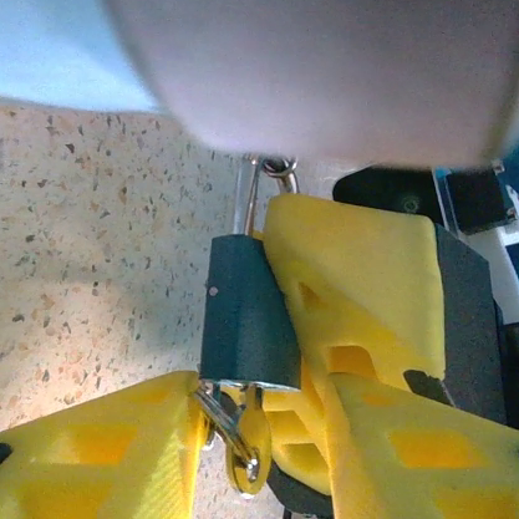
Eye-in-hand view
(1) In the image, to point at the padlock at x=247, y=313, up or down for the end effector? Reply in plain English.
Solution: In the wrist camera frame, the gripper points at the padlock at x=247, y=313 by going up.
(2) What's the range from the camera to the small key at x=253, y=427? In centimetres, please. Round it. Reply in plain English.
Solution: The small key at x=253, y=427 appears at a camera distance of 8 centimeters.
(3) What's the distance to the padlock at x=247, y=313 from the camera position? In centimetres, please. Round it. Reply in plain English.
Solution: The z-distance from the camera to the padlock at x=247, y=313 is 8 centimeters.
